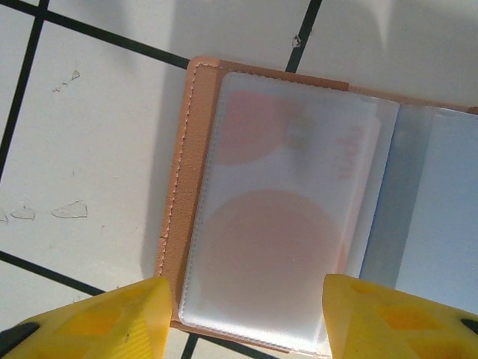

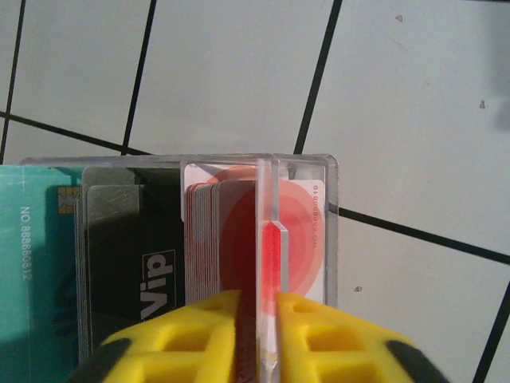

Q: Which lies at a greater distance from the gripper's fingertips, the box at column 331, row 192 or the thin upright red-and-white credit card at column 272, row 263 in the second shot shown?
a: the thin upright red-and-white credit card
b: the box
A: b
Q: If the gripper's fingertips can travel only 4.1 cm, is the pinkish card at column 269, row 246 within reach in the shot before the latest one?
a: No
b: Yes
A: b
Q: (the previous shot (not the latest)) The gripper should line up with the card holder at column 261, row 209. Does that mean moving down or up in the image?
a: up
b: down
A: a
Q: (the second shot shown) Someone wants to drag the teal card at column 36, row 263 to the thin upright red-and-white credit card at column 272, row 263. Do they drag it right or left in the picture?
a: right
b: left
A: a
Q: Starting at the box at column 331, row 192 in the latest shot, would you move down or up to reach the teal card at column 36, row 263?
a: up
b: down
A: b
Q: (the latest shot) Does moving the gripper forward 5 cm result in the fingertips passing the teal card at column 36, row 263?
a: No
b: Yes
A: b
